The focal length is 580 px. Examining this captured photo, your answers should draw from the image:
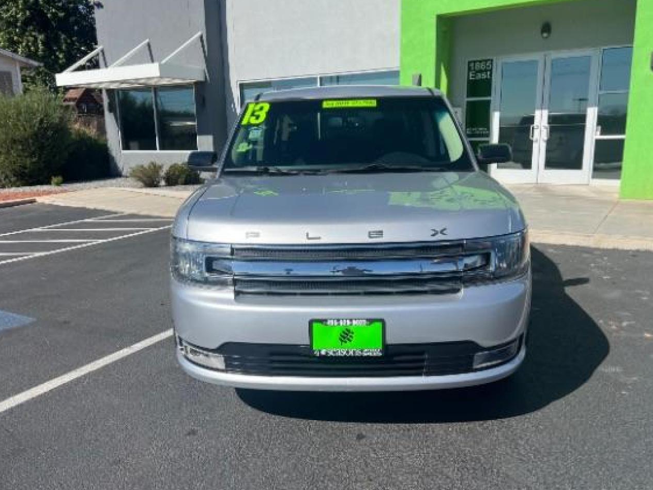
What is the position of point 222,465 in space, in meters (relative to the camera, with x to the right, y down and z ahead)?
(-0.52, 1.11, 2.86)

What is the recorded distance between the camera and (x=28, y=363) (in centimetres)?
418

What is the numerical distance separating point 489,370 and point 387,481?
2.42 feet

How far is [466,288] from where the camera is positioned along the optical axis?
282cm

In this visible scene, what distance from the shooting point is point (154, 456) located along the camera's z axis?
2947mm

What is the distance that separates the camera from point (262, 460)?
2903mm

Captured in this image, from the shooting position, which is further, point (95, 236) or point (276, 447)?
point (95, 236)

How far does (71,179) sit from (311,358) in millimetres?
17204

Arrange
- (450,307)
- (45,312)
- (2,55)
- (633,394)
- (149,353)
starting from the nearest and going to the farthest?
(450,307) < (633,394) < (149,353) < (45,312) < (2,55)

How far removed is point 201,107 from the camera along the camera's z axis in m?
16.4

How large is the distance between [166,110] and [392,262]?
16.0 m

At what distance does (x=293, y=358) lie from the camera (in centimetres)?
282

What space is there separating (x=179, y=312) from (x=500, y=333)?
1.63 metres

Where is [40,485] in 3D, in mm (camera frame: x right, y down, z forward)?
(-1368, 1150, 2702)

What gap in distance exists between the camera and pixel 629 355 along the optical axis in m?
4.12

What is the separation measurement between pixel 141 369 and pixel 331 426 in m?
1.56

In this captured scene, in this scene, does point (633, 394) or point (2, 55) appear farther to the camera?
point (2, 55)

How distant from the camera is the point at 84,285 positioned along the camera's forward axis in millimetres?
6294

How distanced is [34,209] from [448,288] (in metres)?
12.1

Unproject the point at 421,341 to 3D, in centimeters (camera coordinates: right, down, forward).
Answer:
(45, 46, 274)

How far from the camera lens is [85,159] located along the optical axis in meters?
18.3

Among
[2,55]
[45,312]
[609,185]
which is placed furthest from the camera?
[2,55]
